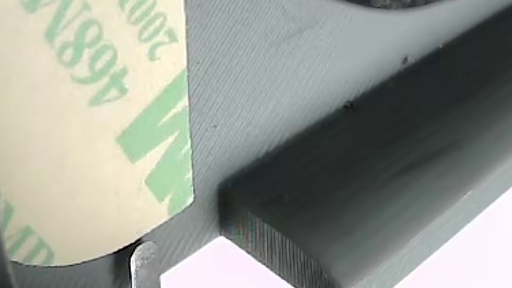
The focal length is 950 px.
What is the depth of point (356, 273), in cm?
10.6
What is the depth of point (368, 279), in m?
0.107
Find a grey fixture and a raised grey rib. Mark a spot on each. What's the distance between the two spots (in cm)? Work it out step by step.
Grey fixture: at (262, 58), depth: about 10.7 cm
Raised grey rib: at (437, 138), depth: about 12.3 cm
Difference across the image: about 2.4 cm
Depth difference = 12.3 - 10.7 = 1.6 cm
Straight-line distance = sqrt(difference across the image^2 + depth difference^2) = sqrt(2.4^2 + 1.6^2) = 2.9 cm
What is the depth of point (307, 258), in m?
0.107
